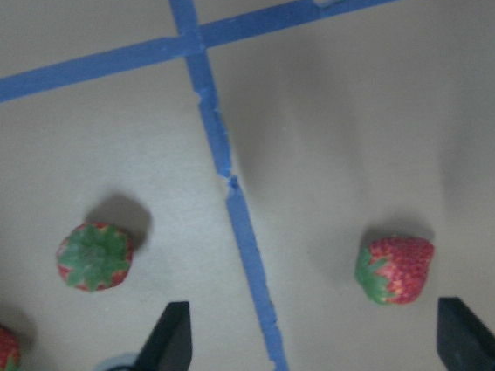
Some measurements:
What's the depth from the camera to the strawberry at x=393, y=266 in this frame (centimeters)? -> 18
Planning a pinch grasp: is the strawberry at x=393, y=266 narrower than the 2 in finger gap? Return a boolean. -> True
